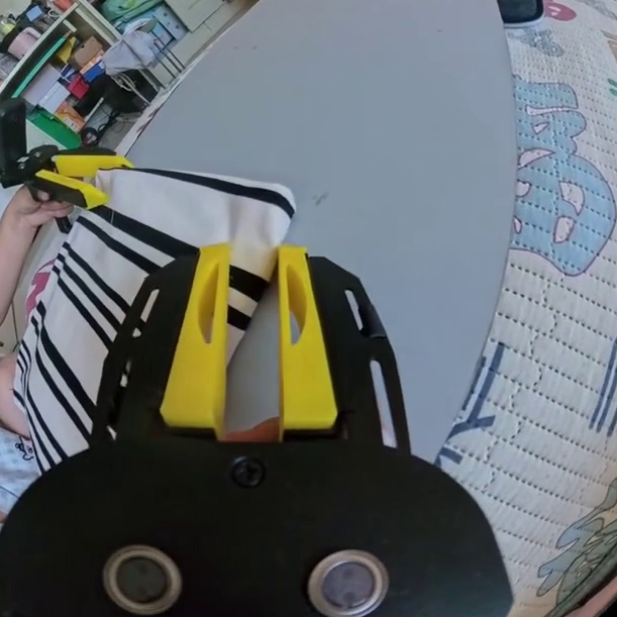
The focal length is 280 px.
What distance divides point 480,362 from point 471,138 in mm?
150

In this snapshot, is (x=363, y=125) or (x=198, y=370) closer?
(x=198, y=370)

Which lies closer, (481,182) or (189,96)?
(481,182)

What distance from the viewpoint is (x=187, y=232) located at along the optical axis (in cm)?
19.1

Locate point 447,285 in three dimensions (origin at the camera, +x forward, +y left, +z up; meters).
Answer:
(0.159, -0.081, 0.011)

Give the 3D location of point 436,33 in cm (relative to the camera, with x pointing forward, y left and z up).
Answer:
(19.8, -15.8, 27.2)

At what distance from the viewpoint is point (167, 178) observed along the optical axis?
0.670 ft

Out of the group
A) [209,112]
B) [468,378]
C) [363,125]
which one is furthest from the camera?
[209,112]

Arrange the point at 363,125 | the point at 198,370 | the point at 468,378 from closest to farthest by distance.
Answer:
the point at 198,370 → the point at 468,378 → the point at 363,125

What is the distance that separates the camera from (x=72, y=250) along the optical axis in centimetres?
25.7

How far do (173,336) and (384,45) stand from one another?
33.7 centimetres

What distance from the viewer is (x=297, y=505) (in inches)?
1.85

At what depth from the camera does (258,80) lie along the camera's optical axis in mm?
269

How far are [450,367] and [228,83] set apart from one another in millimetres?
398

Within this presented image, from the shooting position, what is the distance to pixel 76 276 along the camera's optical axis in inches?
9.45

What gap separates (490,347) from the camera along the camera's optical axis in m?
0.145

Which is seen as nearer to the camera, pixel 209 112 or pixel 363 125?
pixel 363 125

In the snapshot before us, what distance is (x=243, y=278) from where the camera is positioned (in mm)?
179

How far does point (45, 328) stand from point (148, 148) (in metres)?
0.280

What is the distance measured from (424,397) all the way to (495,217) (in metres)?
0.113

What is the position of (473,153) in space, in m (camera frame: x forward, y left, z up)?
(0.167, -0.121, 0.099)

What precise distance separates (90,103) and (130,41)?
42.48 inches

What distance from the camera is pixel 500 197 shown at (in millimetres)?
156
